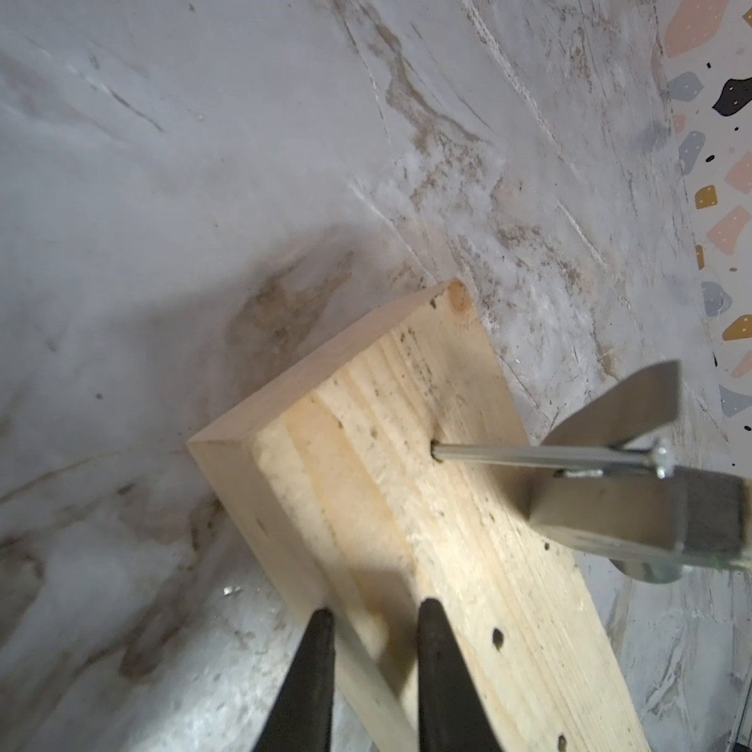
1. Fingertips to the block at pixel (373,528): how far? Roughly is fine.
1in.
